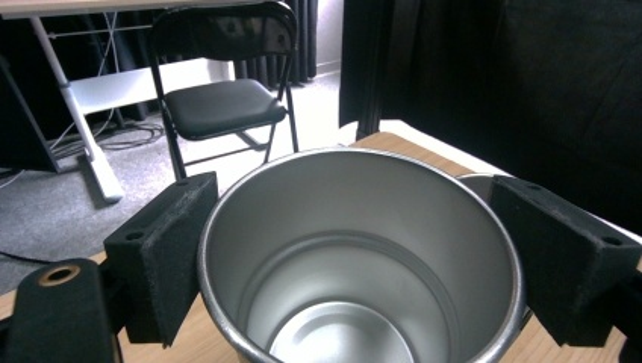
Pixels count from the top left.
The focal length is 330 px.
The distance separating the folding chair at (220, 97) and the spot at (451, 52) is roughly 3.0 ft.
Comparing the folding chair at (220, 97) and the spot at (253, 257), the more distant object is the folding chair at (220, 97).
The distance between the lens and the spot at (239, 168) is 5.1 ft.
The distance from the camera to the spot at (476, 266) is 0.3 ft.
